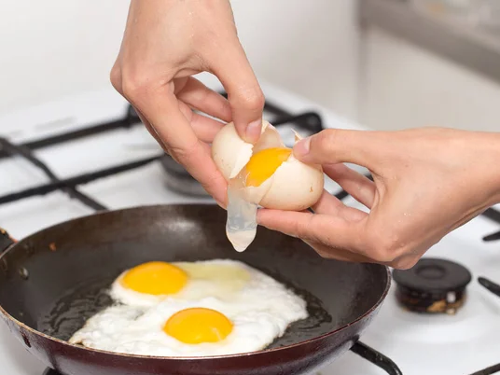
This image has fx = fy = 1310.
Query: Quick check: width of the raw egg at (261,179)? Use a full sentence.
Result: The physical width of the raw egg at (261,179) comes out to 0.052m.
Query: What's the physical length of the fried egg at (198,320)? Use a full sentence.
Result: The longest side of the fried egg at (198,320) is approximately 0.135m.
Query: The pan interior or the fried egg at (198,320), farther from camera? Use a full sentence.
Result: Depth comparison of the pan interior and the fried egg at (198,320): the farther is the pan interior.
